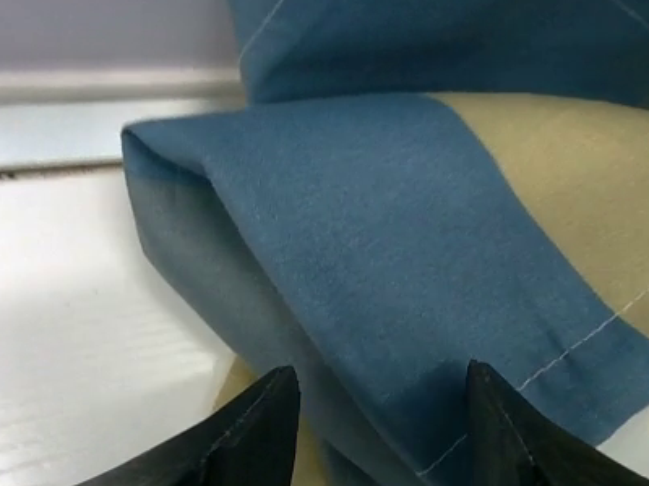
How far away from the viewer does pixel (34, 402) sit? (Unit: cm) 18.9 centimeters
Which of these two is further from the camera: pixel (516, 187), pixel (242, 410)? pixel (516, 187)
By what amount is pixel (26, 21) deeper than pixel (468, 306)? (Unit: cm) 2.7 centimeters
Please compute the straight-line distance between pixel (516, 187) and pixel (242, 410). (Unit: cm) 9.8 centimeters
How far is pixel (292, 29) away from pixel (169, 336)? (Unit: cm) 9.7 centimeters
depth from camera for pixel (292, 29)
(Unit: cm) 18.1 centimeters
